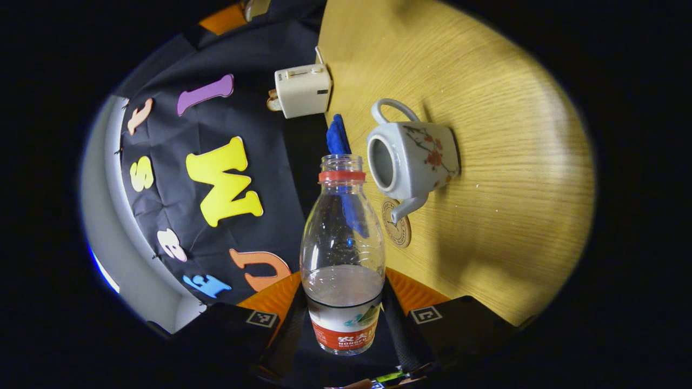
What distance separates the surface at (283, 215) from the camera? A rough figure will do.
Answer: 591 mm
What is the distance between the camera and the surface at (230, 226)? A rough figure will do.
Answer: 582 mm
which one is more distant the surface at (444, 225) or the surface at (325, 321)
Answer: The surface at (444, 225)
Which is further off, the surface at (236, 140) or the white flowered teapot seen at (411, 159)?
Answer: The surface at (236, 140)
